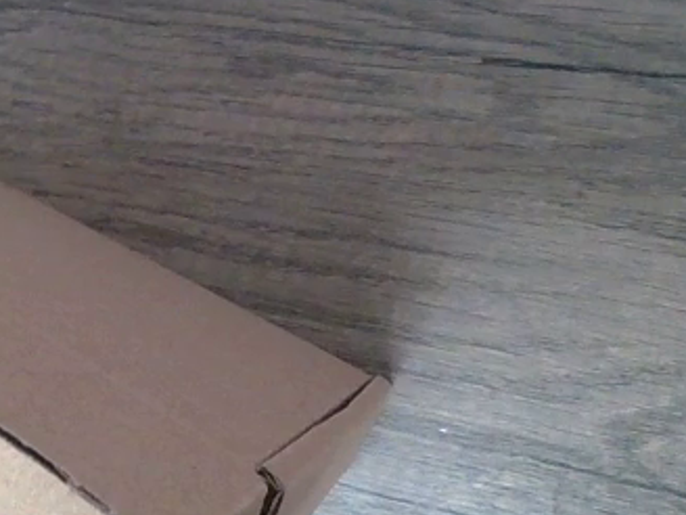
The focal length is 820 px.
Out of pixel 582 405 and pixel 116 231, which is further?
pixel 116 231

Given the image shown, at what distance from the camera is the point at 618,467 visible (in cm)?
22.3

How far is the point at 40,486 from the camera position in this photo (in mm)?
101

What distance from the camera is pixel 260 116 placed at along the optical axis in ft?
0.790

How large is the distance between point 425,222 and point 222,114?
0.222 ft

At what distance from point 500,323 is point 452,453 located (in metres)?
0.038

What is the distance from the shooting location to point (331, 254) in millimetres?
236

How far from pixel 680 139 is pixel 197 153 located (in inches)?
5.11

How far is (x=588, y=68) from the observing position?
22.7cm

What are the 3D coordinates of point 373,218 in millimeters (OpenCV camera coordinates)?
(8, -11, 235)

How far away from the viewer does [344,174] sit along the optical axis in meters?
0.237

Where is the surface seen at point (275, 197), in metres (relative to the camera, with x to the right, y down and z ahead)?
(-0.020, -0.017, 0.239)

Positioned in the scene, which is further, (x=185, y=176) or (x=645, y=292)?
(x=185, y=176)

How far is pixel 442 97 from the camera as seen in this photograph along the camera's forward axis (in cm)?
23.3

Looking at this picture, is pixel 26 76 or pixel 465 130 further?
pixel 26 76

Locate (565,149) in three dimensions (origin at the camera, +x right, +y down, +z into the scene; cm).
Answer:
(5.7, -2.8, 22.8)

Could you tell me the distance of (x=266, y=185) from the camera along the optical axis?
24.0 centimetres

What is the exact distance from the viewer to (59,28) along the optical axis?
0.252 m

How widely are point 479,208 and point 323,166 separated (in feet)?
0.147

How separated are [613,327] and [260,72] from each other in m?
0.120

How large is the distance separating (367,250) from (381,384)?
0.124 feet
